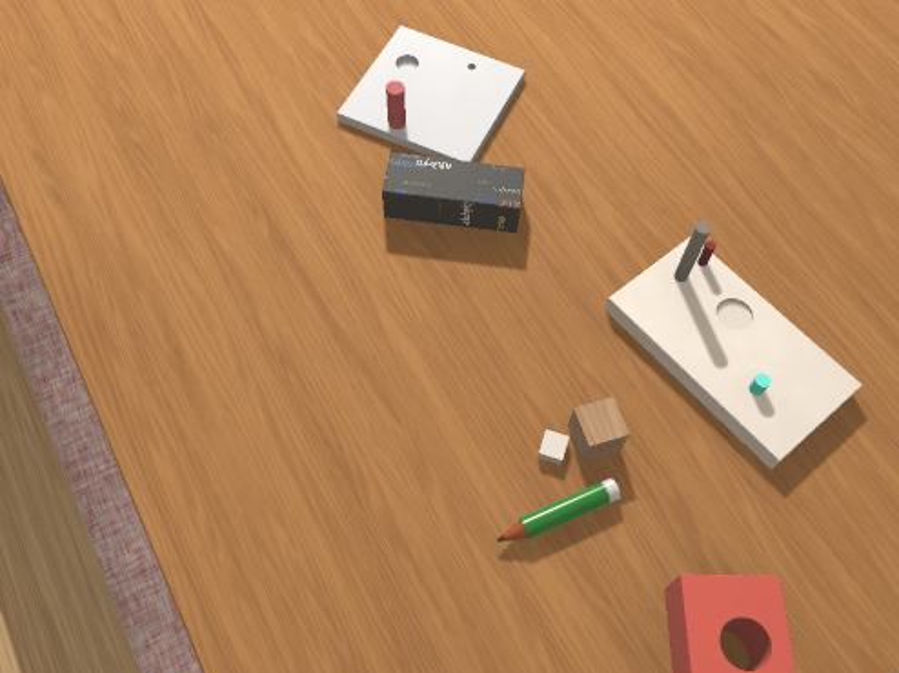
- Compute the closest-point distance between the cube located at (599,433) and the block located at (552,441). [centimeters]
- 0.5cm.
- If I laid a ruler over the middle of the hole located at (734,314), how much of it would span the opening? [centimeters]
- 2.9cm.
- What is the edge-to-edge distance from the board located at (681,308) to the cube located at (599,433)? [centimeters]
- 6.4cm.
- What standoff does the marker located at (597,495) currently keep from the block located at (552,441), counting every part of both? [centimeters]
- 2.5cm.
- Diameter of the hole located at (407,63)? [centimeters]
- 2.1cm.
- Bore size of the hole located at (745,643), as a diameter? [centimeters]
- 3.2cm.
